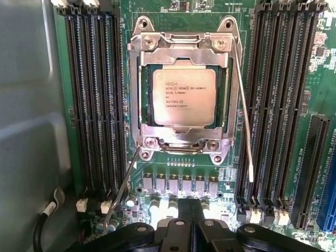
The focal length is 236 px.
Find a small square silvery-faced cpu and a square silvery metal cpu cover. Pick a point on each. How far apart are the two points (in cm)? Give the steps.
Small square silvery-faced cpu: at (184, 97), depth ≈ 15.9 cm
Square silvery metal cpu cover: at (184, 49), depth ≈ 15.2 cm
Difference in the image plane ≈ 2.9 cm
Depth difference = 15.9 − 15.2 = 0.7 cm
Total distance = √(difference in the image plane² + depth difference²) = √(2.9² + 0.7²) = 3.0 cm
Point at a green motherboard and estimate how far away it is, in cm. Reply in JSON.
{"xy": [182, 21], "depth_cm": 15.3}
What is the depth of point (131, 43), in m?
0.157
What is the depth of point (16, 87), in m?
0.133
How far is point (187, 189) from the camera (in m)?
0.184
